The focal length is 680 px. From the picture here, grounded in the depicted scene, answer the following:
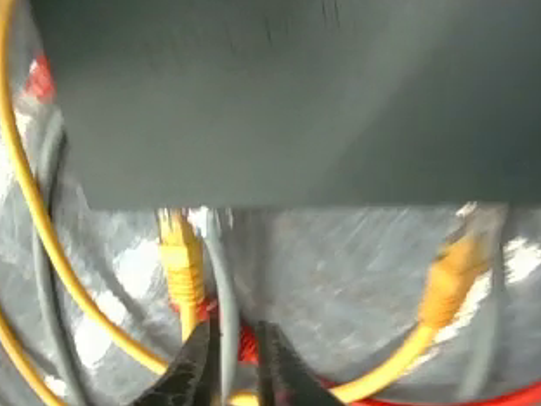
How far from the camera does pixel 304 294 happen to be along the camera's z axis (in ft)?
0.78

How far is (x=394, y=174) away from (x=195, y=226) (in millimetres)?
81

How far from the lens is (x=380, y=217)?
0.711 ft

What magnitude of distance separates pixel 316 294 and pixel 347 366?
0.03 m

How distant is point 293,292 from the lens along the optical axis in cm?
23.9

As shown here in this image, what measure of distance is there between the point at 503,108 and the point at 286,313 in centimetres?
11.6

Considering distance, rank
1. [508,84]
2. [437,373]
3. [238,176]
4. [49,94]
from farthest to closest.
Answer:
[49,94]
[437,373]
[238,176]
[508,84]

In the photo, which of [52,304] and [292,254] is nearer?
[292,254]

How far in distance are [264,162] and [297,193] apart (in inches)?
0.51

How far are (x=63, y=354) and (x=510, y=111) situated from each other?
0.23 metres

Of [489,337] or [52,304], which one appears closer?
[489,337]

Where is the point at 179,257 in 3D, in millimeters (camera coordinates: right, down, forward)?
(-31, 19, 232)

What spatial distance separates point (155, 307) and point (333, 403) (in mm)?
183

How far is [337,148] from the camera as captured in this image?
0.593 ft

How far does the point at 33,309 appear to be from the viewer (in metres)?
0.31

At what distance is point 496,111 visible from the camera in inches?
6.19

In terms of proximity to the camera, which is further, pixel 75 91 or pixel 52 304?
pixel 52 304

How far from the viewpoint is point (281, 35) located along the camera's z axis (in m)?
0.18

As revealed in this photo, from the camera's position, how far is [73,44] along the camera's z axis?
0.21 meters

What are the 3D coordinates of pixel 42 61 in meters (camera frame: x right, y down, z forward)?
(-0.088, -0.054, 0.261)

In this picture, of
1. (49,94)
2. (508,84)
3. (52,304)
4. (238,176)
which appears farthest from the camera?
(52,304)

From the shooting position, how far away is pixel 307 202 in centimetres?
19.1

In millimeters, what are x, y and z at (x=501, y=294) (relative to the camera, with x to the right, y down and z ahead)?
(69, 28, 204)
